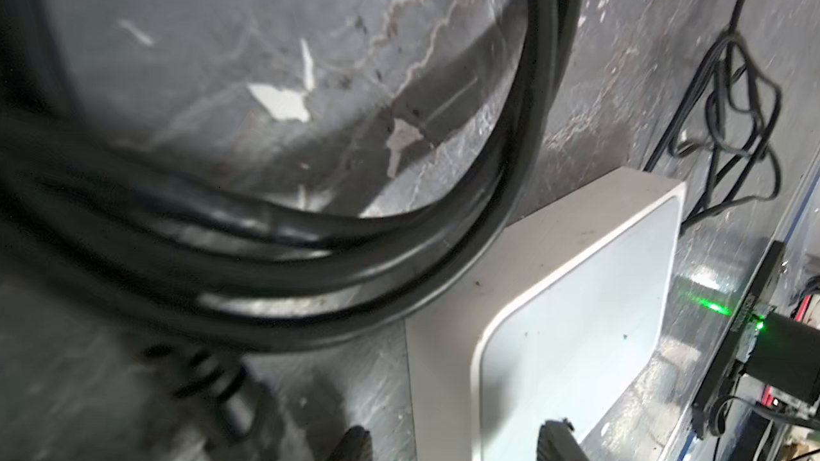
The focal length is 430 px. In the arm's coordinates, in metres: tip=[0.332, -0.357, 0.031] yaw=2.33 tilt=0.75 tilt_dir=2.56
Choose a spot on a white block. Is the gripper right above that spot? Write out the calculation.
White block: at (535, 341)
Spot straight below the gripper: (441, 448)
Offset right in the image ≈ 0.022 m
Offset up in the image ≈ 0.019 m
Image right, in the arm's axes = (cos(yaw), sin(yaw)) = (cos(2.33), sin(2.33)) = (-0.688, 0.725)
Image up, in the arm's axes = (-sin(yaw), cos(yaw)) = (-0.725, -0.688)
Move = offset right × image right + offset up × image up = 0.022 × (-0.688, 0.725) + 0.019 × (-0.725, -0.688) = (-0.029, 0.003) m
Goal = tip + move = (0.332, -0.357) + (-0.029, 0.003) = (0.303, -0.354) m
Length of the move = √((-0.029)² + 0.003²) = 0.029 m
Lined up (within 0.02 m)? 0.029 ≥ 0.02, so no
